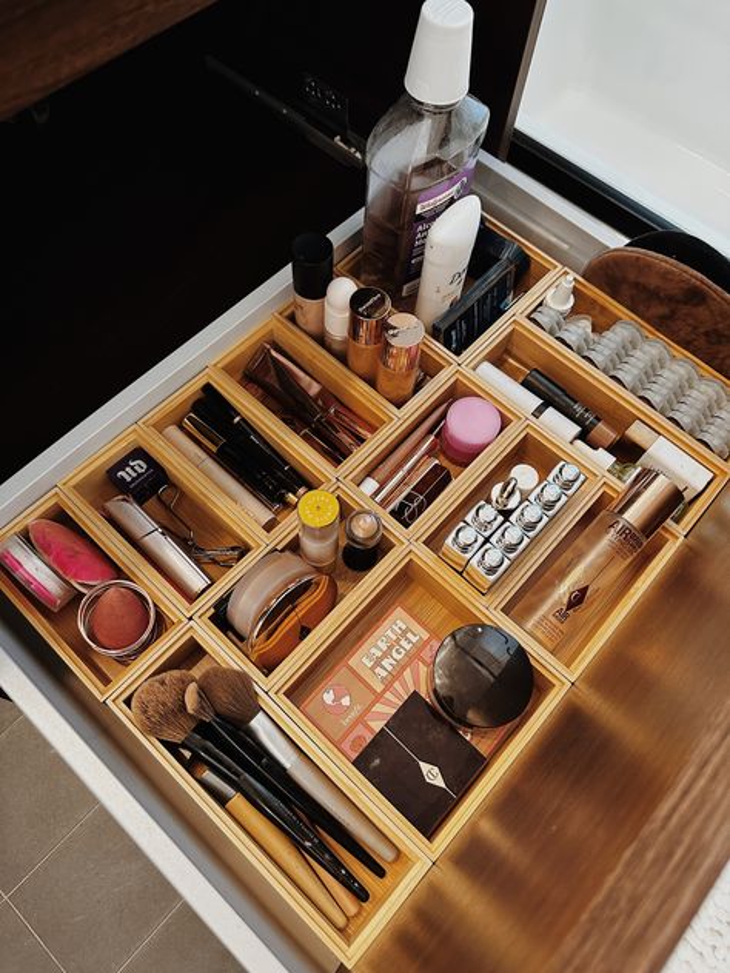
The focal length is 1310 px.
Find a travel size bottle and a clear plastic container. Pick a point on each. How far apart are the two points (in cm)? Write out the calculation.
Travel size bottle: pixel (596, 561), depth ≈ 87.5 cm
Clear plastic container: pixel (415, 185), depth ≈ 89.9 cm
Gap across the image ≈ 28.3 cm
Depth gap = 89.9 - 87.5 = 2.4 cm
Straight-line distance = √(gap across the image² + depth gap²) = √(28.3² + 2.4²) = 28.4 cm
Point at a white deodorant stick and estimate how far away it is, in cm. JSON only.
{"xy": [447, 259], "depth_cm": 90.7}
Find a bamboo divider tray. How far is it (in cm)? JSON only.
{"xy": [248, 849], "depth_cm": 80.2}
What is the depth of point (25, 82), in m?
0.534
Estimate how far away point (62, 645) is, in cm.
84.7
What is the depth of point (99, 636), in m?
0.849
